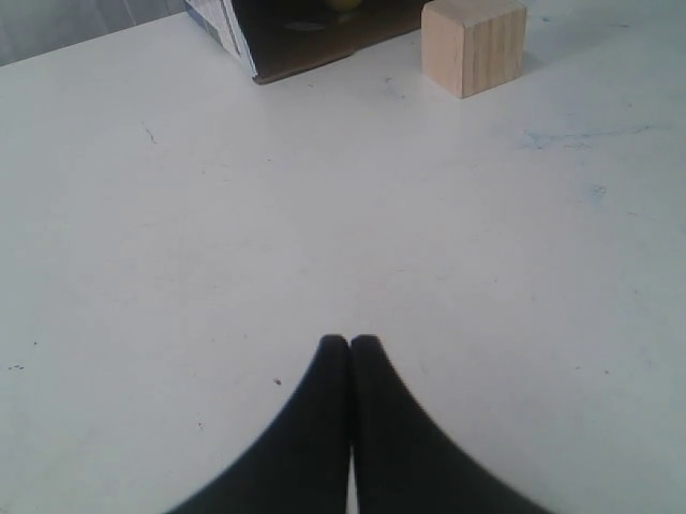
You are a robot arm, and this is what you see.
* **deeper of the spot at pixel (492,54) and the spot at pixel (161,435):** spot at pixel (492,54)
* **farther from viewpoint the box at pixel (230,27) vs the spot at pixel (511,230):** box at pixel (230,27)
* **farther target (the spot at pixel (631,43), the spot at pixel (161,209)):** spot at pixel (631,43)
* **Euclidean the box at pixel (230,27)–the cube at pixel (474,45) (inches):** 8
